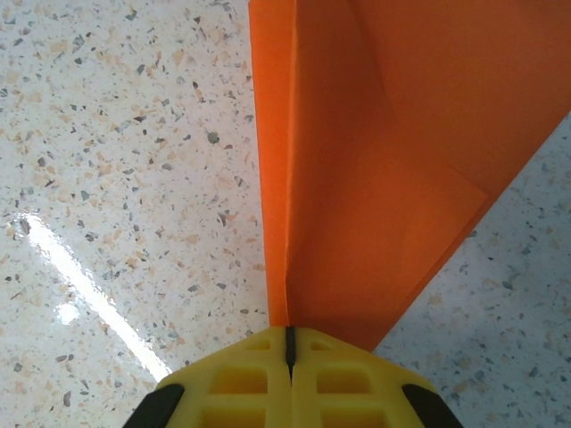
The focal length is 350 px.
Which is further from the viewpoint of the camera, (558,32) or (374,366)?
(558,32)

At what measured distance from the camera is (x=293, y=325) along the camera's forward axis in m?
0.099

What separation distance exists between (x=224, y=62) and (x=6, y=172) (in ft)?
0.240

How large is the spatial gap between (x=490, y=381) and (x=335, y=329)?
0.049m

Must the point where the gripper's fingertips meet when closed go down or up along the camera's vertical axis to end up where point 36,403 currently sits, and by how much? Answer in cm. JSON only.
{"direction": "down", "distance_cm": 1.9}

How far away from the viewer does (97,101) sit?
0.344 feet

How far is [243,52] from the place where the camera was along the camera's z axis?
0.106 m

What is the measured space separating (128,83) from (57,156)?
0.031 meters

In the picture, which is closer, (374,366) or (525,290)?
(374,366)

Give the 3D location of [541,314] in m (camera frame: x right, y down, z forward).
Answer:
(0.076, 0.029, 0.103)

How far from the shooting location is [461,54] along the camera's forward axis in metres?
0.102

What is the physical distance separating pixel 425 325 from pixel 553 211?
5.2 centimetres

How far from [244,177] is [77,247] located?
53mm

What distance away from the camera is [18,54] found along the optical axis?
105 mm

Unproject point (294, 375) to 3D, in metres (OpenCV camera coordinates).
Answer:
(0.002, 0.030, 0.066)

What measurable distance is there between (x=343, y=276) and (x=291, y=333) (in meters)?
0.024

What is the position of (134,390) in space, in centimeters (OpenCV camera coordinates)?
(-4.4, 5.0, 10.0)

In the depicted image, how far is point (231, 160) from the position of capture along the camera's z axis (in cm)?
10.4

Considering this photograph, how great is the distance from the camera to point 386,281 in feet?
0.329

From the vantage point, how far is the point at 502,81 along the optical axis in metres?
0.102

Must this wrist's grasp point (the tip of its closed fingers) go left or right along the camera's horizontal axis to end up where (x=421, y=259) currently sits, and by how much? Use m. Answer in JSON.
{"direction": "right", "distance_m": 0.038}

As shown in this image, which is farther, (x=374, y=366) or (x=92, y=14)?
(x=92, y=14)

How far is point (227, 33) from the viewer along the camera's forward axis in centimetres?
10.6

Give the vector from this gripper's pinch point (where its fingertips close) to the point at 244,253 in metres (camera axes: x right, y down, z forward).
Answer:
(-0.014, -0.024, 0.010)

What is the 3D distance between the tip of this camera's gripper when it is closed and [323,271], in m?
0.022
